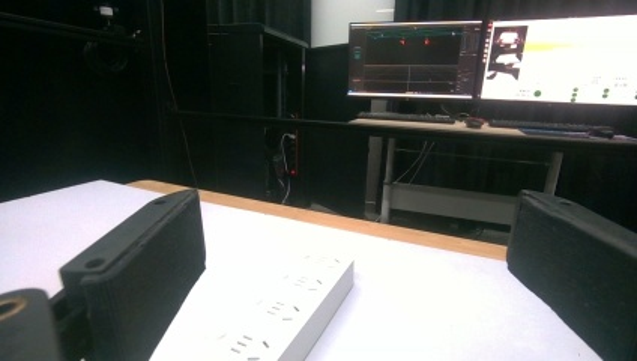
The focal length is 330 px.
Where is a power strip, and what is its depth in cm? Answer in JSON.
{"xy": [277, 333], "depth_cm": 23.1}
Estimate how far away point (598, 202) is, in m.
1.907
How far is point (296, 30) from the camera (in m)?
2.377
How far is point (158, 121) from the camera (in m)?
1.522
